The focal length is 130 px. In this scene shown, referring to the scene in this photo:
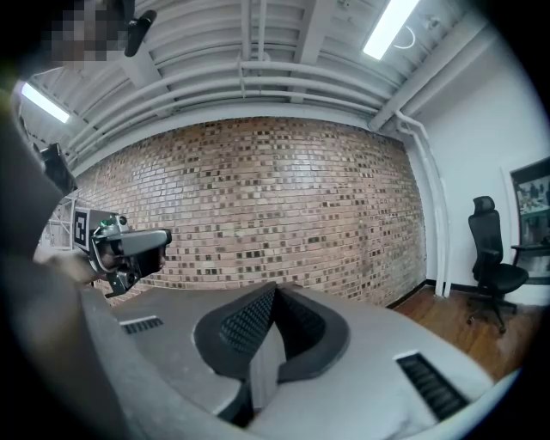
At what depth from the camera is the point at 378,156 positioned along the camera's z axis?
4.324 feet

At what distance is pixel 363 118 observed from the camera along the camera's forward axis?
1395mm

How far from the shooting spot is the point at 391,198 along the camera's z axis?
1255 millimetres

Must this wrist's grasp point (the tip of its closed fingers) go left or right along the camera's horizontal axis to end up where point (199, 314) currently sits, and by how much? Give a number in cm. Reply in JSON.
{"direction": "left", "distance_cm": 38.7}

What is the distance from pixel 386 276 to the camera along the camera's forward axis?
1118mm

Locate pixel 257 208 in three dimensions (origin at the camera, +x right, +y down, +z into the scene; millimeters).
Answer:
(-164, -70, 1067)

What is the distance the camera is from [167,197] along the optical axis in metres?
0.987

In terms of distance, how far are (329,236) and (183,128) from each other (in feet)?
6.279

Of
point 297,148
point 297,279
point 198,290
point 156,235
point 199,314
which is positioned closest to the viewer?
point 156,235

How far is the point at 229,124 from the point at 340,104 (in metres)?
1.544

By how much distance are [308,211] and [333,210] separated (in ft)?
0.785

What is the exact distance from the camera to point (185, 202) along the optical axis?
1.002 meters

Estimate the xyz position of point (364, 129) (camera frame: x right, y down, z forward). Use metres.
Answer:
(1.185, -1.184, 1.363)

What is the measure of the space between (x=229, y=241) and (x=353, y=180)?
133.0 cm

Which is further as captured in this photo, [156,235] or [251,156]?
[251,156]

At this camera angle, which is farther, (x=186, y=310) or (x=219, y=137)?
(x=219, y=137)

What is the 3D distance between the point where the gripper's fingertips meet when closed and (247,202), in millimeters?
1003

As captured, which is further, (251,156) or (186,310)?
(251,156)

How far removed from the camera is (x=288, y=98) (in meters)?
1.309

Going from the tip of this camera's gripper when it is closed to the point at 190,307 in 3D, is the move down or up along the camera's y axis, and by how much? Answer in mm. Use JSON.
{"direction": "down", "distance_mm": 462}

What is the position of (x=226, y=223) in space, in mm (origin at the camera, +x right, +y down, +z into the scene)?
(-414, 58, 1021)

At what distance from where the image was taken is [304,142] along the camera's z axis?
121.3 centimetres

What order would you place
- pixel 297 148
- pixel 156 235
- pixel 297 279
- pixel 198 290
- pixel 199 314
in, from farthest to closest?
pixel 297 148
pixel 297 279
pixel 198 290
pixel 199 314
pixel 156 235

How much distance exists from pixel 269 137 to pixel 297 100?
27.24 inches

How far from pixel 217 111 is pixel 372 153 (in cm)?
191.4

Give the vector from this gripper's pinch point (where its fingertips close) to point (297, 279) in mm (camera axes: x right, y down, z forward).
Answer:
(180, 476, 916)

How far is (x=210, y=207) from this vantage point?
3.354 feet
